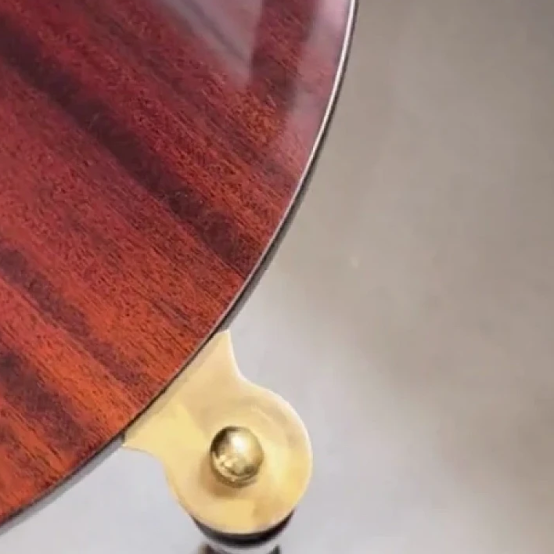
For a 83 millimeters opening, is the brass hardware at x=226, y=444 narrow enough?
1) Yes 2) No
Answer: 1)
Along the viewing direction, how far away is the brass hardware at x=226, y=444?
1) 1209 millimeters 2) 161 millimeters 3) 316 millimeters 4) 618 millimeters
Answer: 4)
